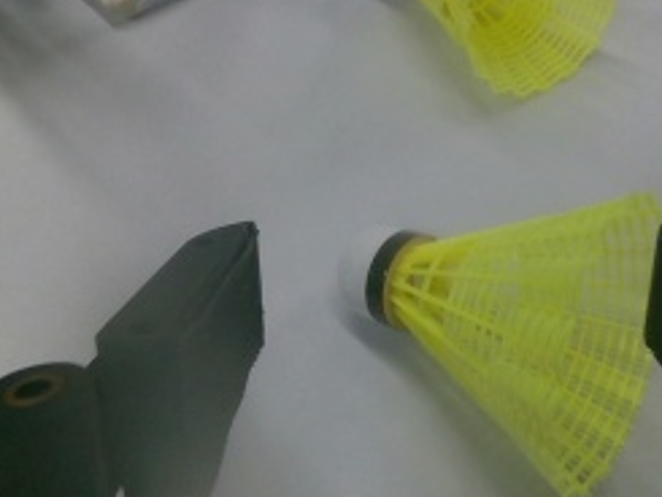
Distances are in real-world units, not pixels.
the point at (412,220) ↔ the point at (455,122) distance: 4.5 cm
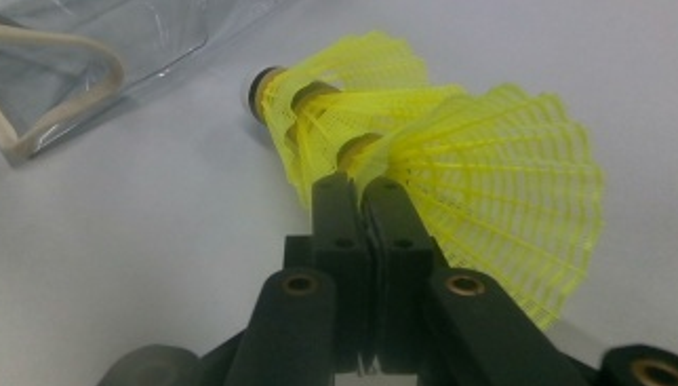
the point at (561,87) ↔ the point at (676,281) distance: 9.1 cm
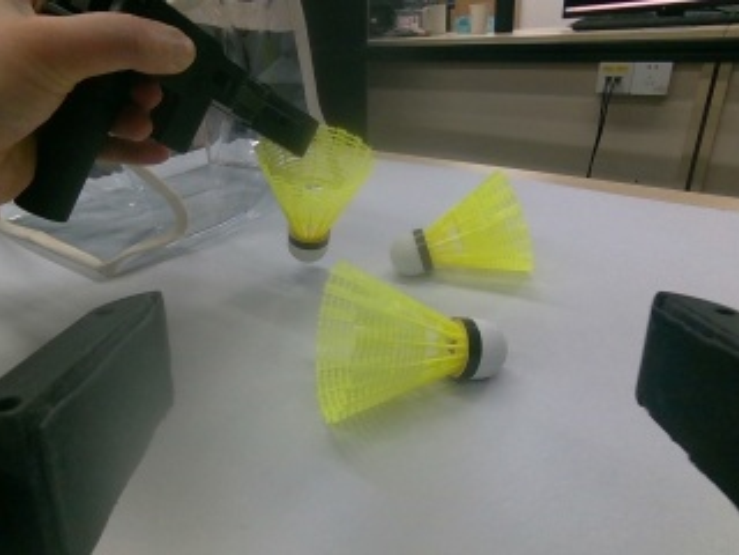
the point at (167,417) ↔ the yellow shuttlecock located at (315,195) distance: 14.1 cm
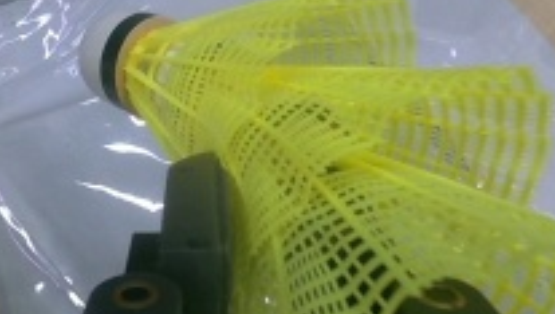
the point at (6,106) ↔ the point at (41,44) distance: 4.4 cm
